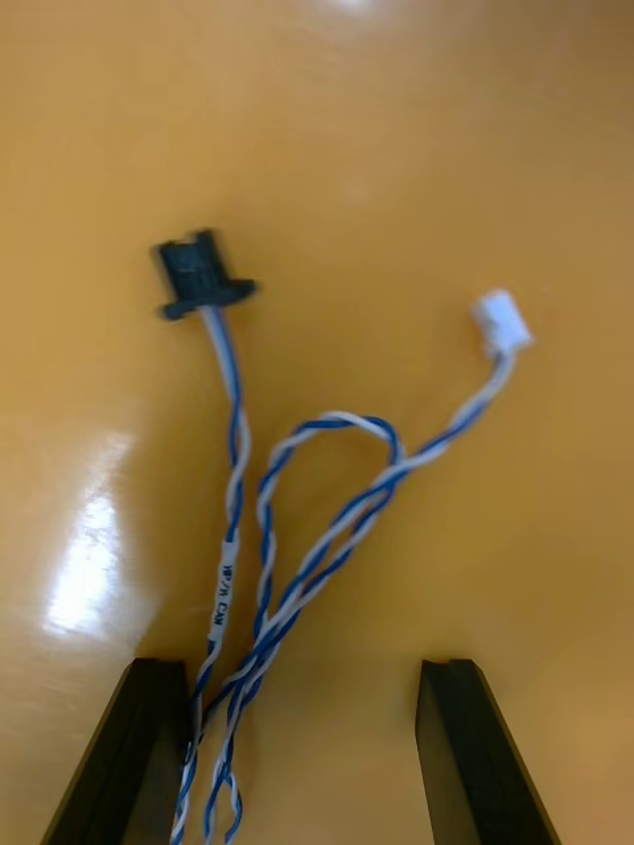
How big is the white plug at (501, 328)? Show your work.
Physical size ≈ 1.1 cm
Edge pixels: (485, 295), (514, 353)
Size in the image = √((514 - 485)² + (353 - 295)²) = 65 px
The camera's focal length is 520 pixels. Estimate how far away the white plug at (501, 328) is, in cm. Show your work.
Distance = focal length × physical size / size in the image = 520 × 1.1 / 65 = 8.8 cm
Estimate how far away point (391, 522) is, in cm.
9.8
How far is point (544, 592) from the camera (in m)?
0.102
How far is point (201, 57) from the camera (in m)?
0.074
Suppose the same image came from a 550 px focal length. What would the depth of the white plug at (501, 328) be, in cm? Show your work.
Distance = focal length × physical size / size in the image = 550 × 1.1 / 65 = 9.3 cm
